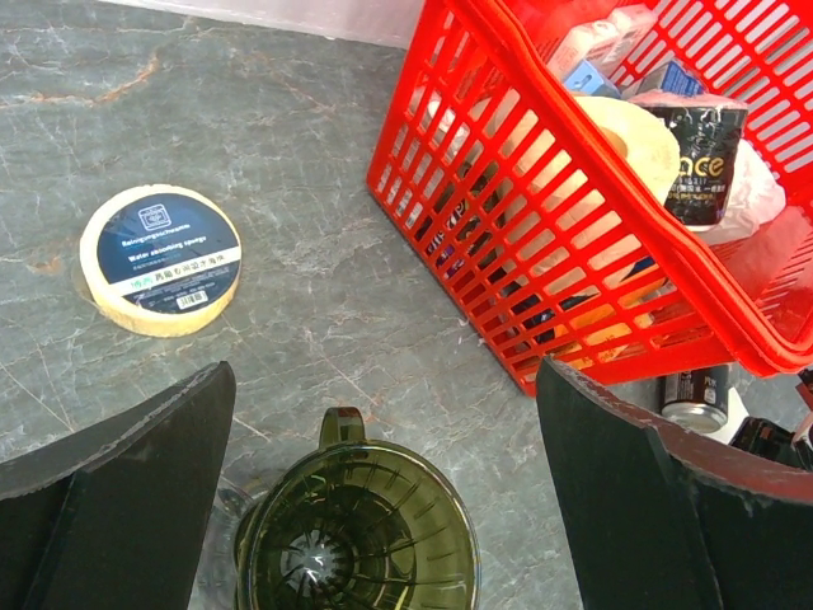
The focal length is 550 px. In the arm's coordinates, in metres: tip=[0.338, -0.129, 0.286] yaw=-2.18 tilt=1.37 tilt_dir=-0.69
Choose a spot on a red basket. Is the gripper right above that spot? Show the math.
Red basket: at (745, 299)
Where the gripper would land: (301, 455)
Offset right in the image ≈ 0.205 m
Offset up in the image ≈ 0.077 m
Image right, in the arm's axes = (cos(yaw), sin(yaw)) = (cos(-2.18), sin(-2.18)) = (-0.572, -0.820)
Image up, in the arm's axes = (-sin(yaw), cos(yaw)) = (0.820, -0.572)
Move = offset right · image right + offset up · image up = 0.205 · (-0.572, -0.820) + 0.077 · (0.820, -0.572) = (-0.054, -0.212) m
Target = tip + move = (0.338, -0.129) + (-0.054, -0.212) = (0.284, -0.341) m
Length of the move = √((-0.054)² + (-0.212)²) = 0.219 m
Lined up (within 0.02 m)? 0.219 ≥ 0.02, so no
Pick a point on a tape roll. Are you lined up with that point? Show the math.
Tape roll: at (160, 242)
Where the gripper would land: (301, 455)
Offset right in the image ≈ -0.088 m
Offset up in the image ≈ 0.164 m
Image right, in the arm's axes = (cos(yaw), sin(yaw)) = (cos(-2.18), sin(-2.18)) = (-0.572, -0.820)
Image up, in the arm's axes = (-sin(yaw), cos(yaw)) = (0.820, -0.572)
Move = offset right · image right + offset up · image up = -0.088 · (-0.572, -0.820) + 0.164 · (0.820, -0.572) = (0.185, -0.022) m
Target = tip + move = (0.338, -0.129) + (0.185, -0.022) = (0.523, -0.151) m
Length of the move = √(0.185² + (-0.022)²) = 0.186 m
Lined up (within 0.02 m)? 0.186 ≥ 0.02, so no
